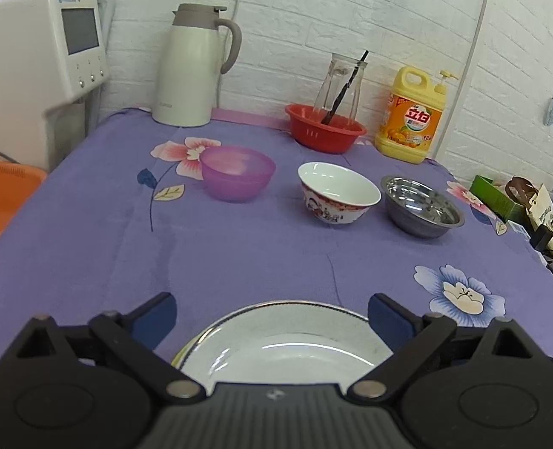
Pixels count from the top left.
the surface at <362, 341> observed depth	0.215m
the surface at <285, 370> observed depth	0.202m
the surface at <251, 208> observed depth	0.389m
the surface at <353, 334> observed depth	0.217m
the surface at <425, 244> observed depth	0.415m
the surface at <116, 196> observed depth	0.341m
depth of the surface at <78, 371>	0.056m
